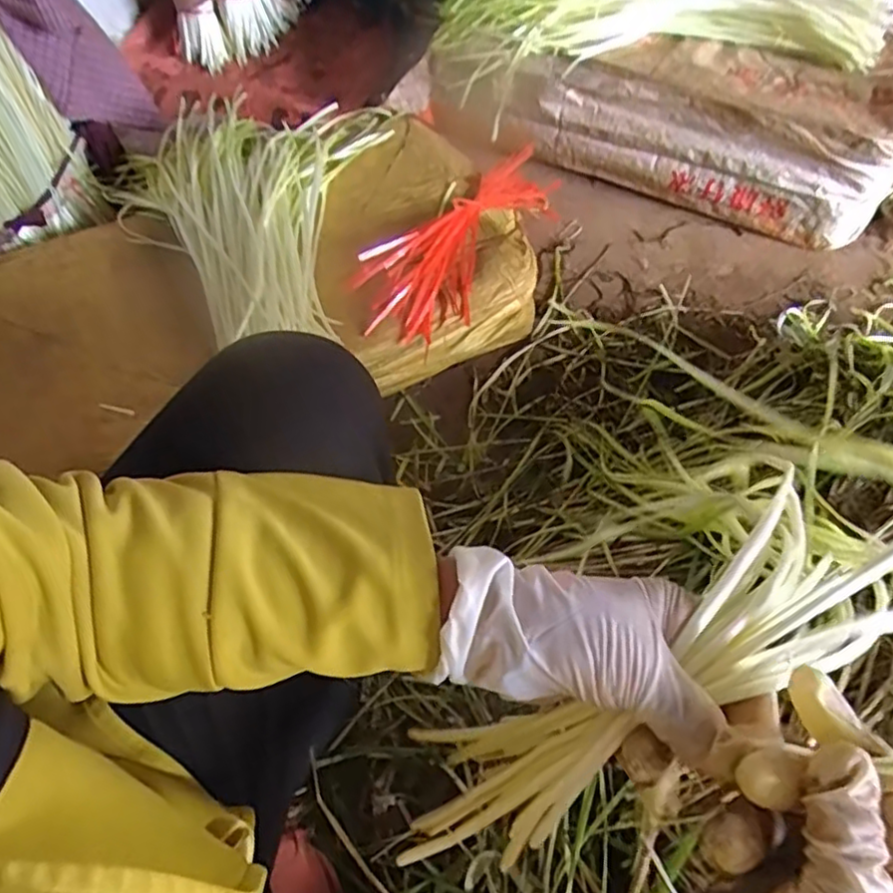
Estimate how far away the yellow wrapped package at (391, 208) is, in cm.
85.0
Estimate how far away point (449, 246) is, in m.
0.76
